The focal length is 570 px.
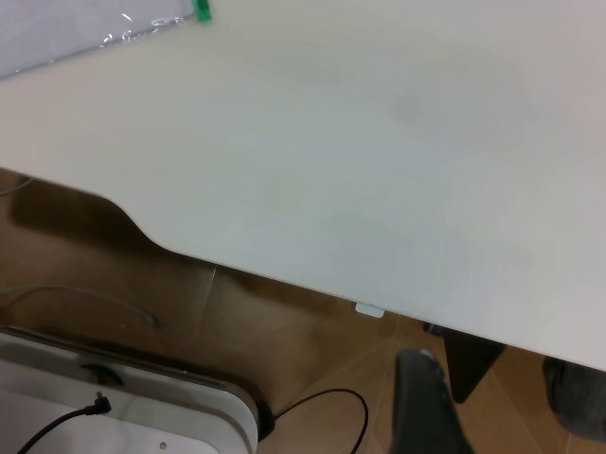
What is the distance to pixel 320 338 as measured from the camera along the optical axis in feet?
4.126

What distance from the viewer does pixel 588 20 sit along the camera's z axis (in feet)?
1.448

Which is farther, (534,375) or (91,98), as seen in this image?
(534,375)

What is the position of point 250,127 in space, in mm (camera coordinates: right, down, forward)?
(-35, -77, 423)

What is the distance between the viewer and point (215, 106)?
1.386ft

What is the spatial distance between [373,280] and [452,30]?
0.647ft

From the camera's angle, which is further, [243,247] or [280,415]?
[280,415]

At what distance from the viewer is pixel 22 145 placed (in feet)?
1.354

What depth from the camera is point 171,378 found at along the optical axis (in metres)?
1.115

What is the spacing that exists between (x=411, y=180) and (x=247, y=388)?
924 mm

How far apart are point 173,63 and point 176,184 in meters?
0.089

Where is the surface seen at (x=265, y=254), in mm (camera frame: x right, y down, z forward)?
(-23, 17, 416)

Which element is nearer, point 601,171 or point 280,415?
point 601,171

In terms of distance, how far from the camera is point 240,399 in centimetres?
113.5

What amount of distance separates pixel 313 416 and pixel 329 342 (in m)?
0.163

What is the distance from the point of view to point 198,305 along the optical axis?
4.088ft

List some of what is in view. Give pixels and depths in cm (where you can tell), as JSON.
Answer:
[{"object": "black cable", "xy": [340, 391]}, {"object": "slider", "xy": [202, 9]}, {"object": "white box", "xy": [114, 397], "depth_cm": 98.8}]

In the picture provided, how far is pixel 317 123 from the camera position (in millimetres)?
425
